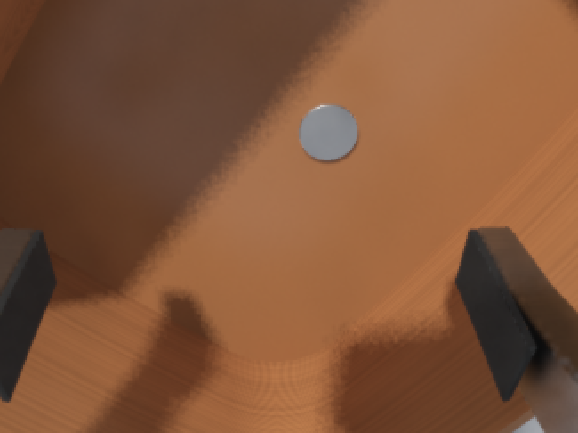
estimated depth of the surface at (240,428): 18.7 cm
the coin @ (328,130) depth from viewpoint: 16.6 cm
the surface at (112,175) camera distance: 17.2 cm
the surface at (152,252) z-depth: 18.9 cm
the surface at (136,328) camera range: 18.9 cm
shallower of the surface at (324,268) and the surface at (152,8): the surface at (152,8)
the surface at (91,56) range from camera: 15.0 cm
